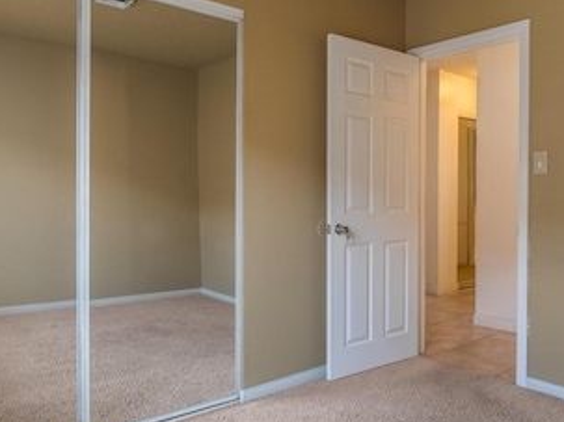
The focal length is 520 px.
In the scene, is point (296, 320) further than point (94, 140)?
Yes

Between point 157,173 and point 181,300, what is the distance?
32.1 inches

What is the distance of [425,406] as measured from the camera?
110 inches

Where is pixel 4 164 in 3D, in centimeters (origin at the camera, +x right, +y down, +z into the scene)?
(-136, -23, 282)

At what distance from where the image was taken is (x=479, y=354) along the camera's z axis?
3.69 metres

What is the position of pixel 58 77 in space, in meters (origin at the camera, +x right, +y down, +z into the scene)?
(-1.08, -0.66, 2.76)

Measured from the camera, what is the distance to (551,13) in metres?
2.85

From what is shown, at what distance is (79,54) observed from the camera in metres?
2.61

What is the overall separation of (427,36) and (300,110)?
117 cm

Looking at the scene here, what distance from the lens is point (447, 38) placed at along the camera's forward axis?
135 inches

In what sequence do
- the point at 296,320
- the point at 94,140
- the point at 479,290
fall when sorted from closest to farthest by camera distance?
the point at 94,140, the point at 296,320, the point at 479,290

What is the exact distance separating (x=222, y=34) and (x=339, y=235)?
1354 mm

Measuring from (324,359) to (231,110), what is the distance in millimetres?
1648

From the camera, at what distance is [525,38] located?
296cm

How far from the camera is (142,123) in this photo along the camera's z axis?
312 centimetres

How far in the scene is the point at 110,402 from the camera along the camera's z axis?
2841 mm

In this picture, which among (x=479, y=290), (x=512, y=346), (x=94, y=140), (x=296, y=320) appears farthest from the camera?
(x=479, y=290)

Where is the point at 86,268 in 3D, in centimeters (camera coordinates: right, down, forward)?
(-90, 27, 260)

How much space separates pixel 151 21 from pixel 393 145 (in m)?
1.67

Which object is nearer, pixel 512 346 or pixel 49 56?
pixel 49 56

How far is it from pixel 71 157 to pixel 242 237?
0.94 meters

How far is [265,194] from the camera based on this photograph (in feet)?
10.0
